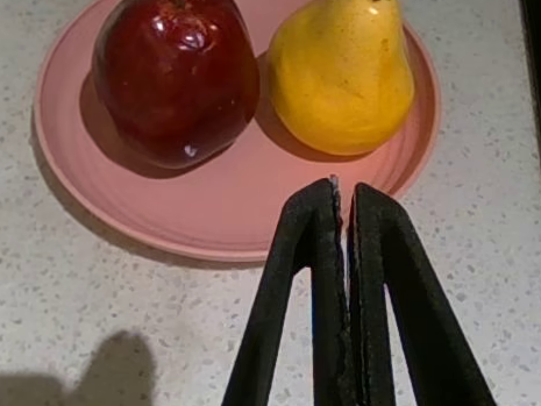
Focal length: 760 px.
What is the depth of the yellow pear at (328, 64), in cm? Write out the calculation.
Physical size ≈ 6.3 cm
Edge pixels: (270, 68), (407, 61)
Size in the image = √((407 − 270)² + (68 − 61)²) = 137 px
Distance = focal length × physical size ÷ size in the image = 760 × 6.3 ÷ 137 = 34.9 cm
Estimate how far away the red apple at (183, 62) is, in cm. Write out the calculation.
Physical size ≈ 6.9 cm
Edge pixels: (105, 106), (245, 29)
Size in the image = √((245 − 105)² + (106 − 29)²) = 160 px
Distance = focal length × physical size ÷ size in the image = 760 × 6.9 ÷ 160 = 32.8 cm
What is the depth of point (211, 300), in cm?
34.2
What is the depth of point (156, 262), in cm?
35.1
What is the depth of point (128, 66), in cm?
31.7
